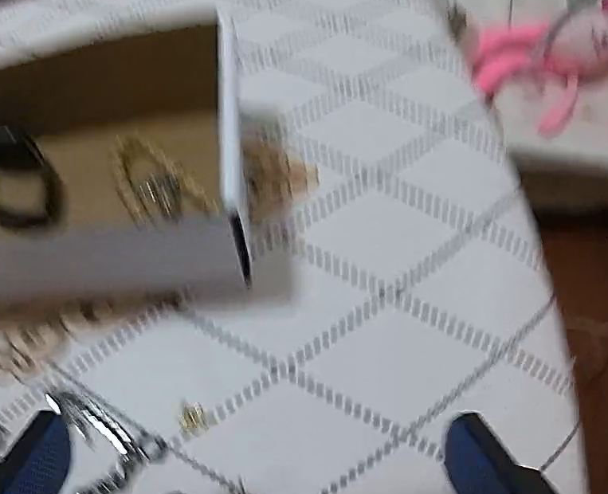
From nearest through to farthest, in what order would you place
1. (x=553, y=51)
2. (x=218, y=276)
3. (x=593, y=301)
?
(x=218, y=276)
(x=553, y=51)
(x=593, y=301)

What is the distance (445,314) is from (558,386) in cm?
7.0

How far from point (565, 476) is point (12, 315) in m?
0.295

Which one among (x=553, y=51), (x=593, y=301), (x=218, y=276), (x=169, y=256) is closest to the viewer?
(x=169, y=256)

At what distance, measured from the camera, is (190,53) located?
244 millimetres

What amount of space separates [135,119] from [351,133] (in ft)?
0.425

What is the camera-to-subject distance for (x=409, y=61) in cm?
30.9

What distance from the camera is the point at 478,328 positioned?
0.751 ft

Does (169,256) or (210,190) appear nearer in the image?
(169,256)

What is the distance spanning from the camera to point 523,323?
230mm

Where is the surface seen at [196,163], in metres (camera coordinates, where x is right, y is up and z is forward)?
(-0.059, 0.047, 0.267)

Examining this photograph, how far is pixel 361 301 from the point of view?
235 mm

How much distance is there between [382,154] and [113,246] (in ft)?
0.517

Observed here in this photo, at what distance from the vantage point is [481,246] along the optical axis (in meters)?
0.249

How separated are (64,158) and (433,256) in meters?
0.220

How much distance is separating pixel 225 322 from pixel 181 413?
48 mm

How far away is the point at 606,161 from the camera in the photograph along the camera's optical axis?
59.0 centimetres

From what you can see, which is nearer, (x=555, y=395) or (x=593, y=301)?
(x=555, y=395)

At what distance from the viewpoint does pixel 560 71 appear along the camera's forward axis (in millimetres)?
661

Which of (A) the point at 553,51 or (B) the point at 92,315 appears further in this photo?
(A) the point at 553,51

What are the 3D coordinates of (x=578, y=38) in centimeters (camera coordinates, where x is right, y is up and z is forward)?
(42.1, 31.8, 61.2)

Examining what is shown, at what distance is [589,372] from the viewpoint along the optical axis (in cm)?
65.3

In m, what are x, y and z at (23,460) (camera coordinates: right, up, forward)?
(-0.054, -0.042, 0.078)
